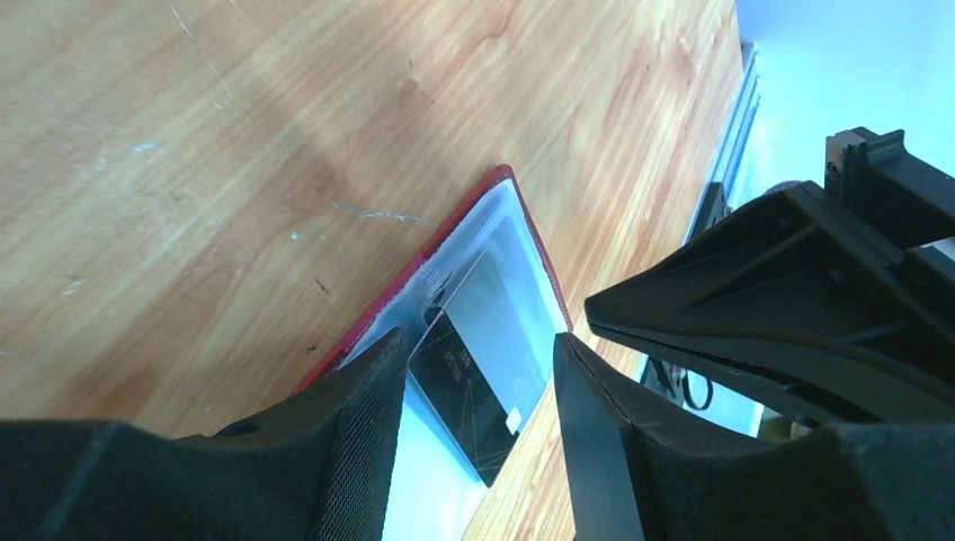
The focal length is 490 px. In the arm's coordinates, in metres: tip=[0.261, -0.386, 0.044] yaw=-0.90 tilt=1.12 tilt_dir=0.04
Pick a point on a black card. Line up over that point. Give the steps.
Black card: at (443, 365)
Spot straight below the gripper: (429, 326)
Offset right in the image ≈ 0.007 m
Offset up in the image ≈ -0.014 m
Image right, in the arm's axes = (cos(yaw), sin(yaw)) = (cos(-0.90), sin(-0.90)) = (0.622, -0.783)
Image up, in the arm's axes = (-sin(yaw), cos(yaw)) = (0.783, 0.622)
Move = offset right × image right + offset up × image up = 0.007 × (0.622, -0.783) + (-0.014) × (0.783, 0.622) = (-0.007, -0.014) m
Target = tip + move = (0.261, -0.386) + (-0.007, -0.014) = (0.254, -0.400) m
Length of the move = √((-0.007)² + (-0.014)²) = 0.016 m
Lined up before the move (within 0.02 m)? 0.016 < 0.02, so yes
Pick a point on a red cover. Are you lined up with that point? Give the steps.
Red cover: at (502, 174)
Spot straight below the gripper: (429, 326)
Offset right in the image ≈ 0.049 m
Offset up in the image ≈ 0.058 m
Image right, in the arm's axes = (cos(yaw), sin(yaw)) = (cos(-0.90), sin(-0.90)) = (0.622, -0.783)
Image up, in the arm's axes = (-sin(yaw), cos(yaw)) = (0.783, 0.622)
Move = offset right × image right + offset up × image up = 0.049 × (0.622, -0.783) + 0.058 × (0.783, 0.622) = (0.076, -0.002) m
Target = tip + move = (0.261, -0.386) + (0.076, -0.002) = (0.337, -0.388) m
Length of the move = √(0.076² + (-0.002)²) = 0.076 m
Lined up (within 0.02 m)? 0.076 ≥ 0.02, so no
